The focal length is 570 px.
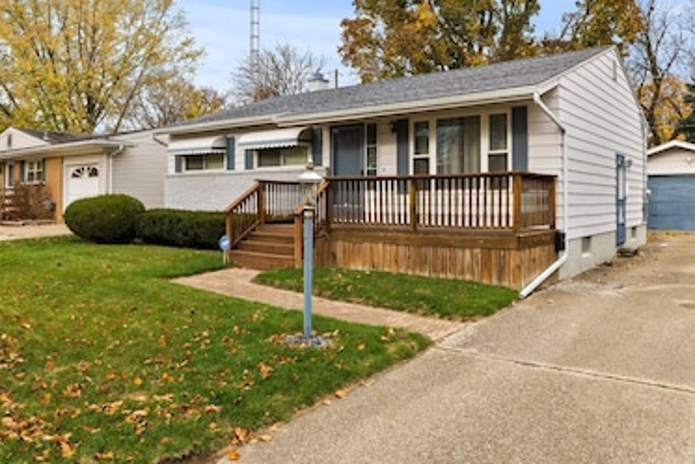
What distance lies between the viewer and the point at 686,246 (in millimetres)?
15117

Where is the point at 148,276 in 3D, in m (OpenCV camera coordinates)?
(-3.30, 0.71, 9.40)

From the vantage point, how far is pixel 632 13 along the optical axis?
21629 millimetres

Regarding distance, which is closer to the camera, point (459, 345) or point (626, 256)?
point (459, 345)

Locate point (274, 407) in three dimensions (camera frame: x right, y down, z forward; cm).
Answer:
(-53, 124, 419)

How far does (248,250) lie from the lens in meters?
11.1

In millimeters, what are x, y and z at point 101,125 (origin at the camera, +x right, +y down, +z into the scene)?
(-15959, -6937, 35893)

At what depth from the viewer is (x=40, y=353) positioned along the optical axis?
17.2 feet

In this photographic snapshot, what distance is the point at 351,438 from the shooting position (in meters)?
3.78

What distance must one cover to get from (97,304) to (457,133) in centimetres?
660

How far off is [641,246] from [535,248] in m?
7.94

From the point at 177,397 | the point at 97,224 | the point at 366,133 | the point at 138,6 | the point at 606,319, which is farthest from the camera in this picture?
the point at 138,6

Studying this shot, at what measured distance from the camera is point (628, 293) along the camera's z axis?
28.2ft

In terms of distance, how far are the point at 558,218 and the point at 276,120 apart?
637cm

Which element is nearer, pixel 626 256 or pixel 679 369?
pixel 679 369

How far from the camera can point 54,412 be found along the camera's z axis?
3.95m

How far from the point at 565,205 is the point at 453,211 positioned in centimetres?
194

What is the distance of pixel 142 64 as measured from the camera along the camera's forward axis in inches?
1200

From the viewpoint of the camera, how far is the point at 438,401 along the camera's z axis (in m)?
4.43

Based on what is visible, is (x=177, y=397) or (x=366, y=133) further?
(x=366, y=133)

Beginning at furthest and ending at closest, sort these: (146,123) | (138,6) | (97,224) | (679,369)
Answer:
1. (146,123)
2. (138,6)
3. (97,224)
4. (679,369)

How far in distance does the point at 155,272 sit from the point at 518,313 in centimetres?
594

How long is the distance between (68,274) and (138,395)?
244 inches
